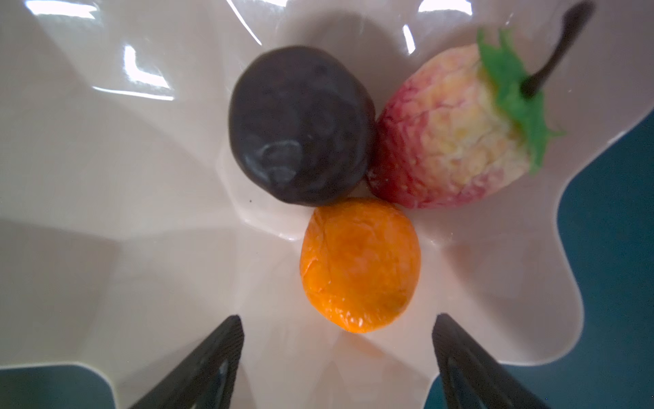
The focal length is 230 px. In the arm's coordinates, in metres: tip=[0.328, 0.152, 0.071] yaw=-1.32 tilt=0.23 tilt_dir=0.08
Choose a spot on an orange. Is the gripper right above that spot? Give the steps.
Orange: at (359, 259)
Spot straight below the gripper: (328, 322)
Error right in the image: about 0.013 m
Error up in the image: about 0.027 m
Image right, in the arm's axes = (cos(yaw), sin(yaw)) = (cos(-1.32), sin(-1.32)) = (0.248, -0.969)
Image up, in the arm's axes = (-sin(yaw), cos(yaw)) = (0.969, 0.248)
Move = error right * image right + error up * image up = 0.013 * (0.248, -0.969) + 0.027 * (0.969, 0.248) = (0.029, -0.006) m
Target = tip + move = (0.328, 0.152) + (0.029, -0.006) = (0.357, 0.146) m
Length of the move = sqrt(0.029^2 + (-0.006)^2) = 0.030 m
Lined up (within 0.02 m)? 0.030 >= 0.02, so no
